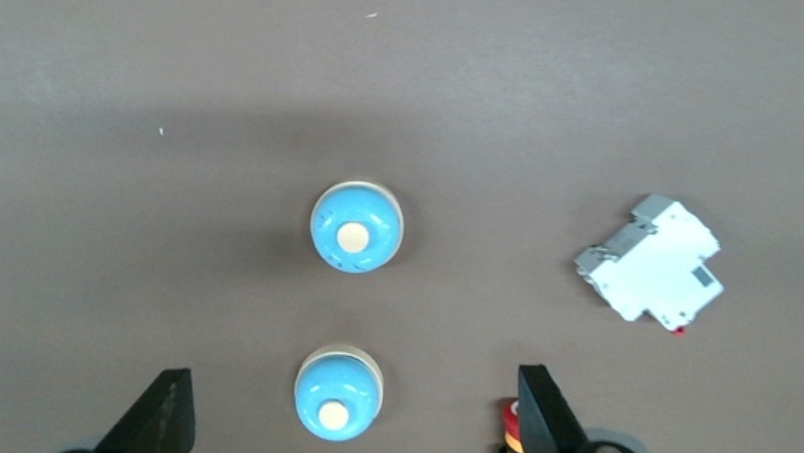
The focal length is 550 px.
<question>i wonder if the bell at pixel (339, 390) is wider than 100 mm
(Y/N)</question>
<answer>N.</answer>
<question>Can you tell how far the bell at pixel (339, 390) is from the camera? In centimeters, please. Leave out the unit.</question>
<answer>36.9</answer>
